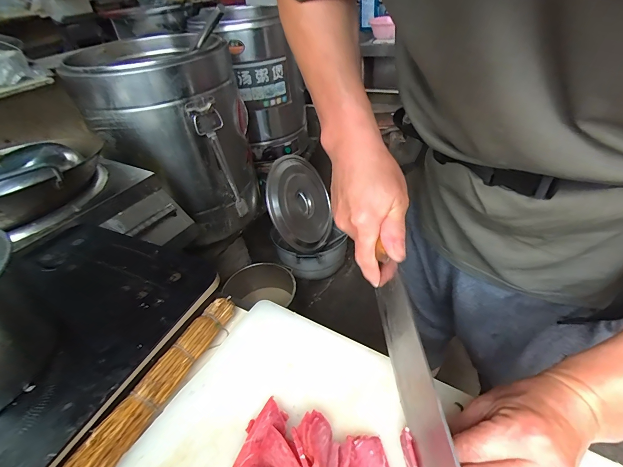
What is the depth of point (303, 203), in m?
1.361
